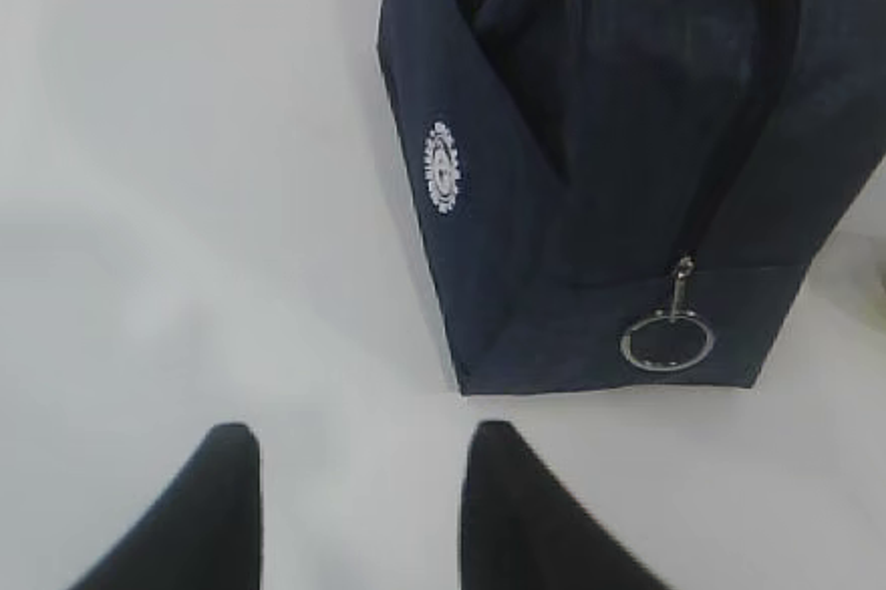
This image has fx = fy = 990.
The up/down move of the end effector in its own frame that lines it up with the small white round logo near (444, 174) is 4 centimetres down.
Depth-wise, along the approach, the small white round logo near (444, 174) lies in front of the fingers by 24 centimetres.
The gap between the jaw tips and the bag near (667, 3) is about 18 centimetres.
